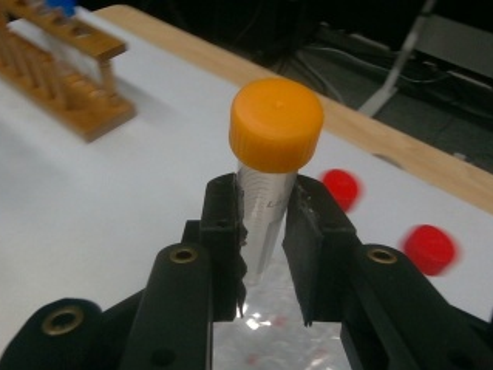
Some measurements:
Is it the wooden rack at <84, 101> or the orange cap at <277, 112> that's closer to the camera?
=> the orange cap
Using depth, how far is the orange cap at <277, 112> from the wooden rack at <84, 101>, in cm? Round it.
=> 35 cm
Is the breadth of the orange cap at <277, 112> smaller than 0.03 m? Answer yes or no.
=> yes
